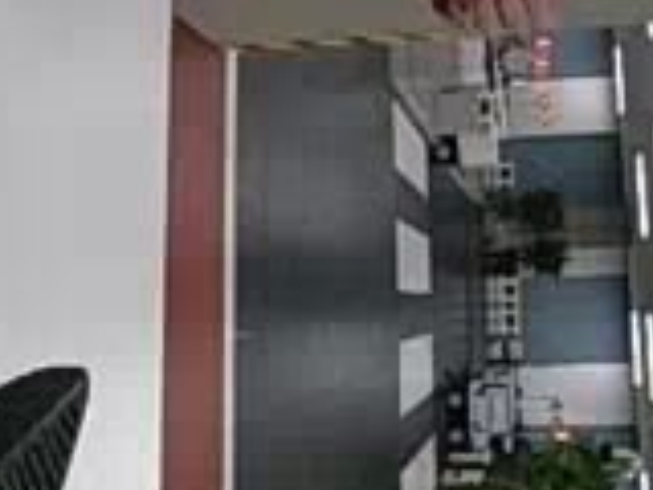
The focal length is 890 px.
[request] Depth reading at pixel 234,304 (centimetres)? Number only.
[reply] 337
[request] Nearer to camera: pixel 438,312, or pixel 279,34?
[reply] pixel 279,34
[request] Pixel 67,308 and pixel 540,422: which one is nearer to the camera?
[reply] pixel 67,308
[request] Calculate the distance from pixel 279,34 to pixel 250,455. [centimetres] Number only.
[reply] 161
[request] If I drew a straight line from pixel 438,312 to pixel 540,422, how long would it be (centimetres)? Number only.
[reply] 261
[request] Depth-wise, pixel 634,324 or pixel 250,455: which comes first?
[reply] pixel 250,455
